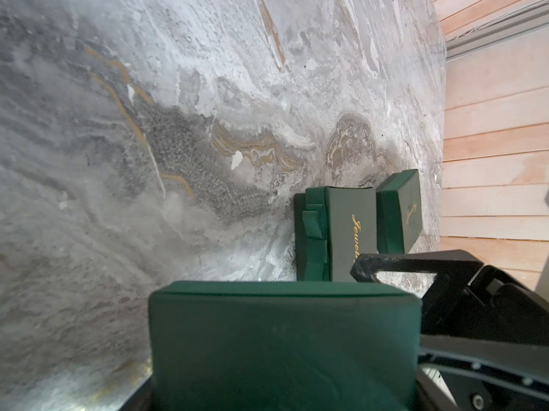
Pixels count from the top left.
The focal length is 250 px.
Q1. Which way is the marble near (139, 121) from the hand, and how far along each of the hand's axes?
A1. 0.069 m left, 0.075 m up, 0.062 m forward

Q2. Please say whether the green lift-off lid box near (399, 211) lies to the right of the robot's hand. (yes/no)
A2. yes

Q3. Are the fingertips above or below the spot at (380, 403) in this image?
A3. above

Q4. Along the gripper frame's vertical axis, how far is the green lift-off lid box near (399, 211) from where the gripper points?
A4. 0.029 m down

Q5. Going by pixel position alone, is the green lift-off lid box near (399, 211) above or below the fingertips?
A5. above

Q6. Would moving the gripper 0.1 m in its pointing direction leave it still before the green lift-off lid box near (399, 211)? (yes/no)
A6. yes

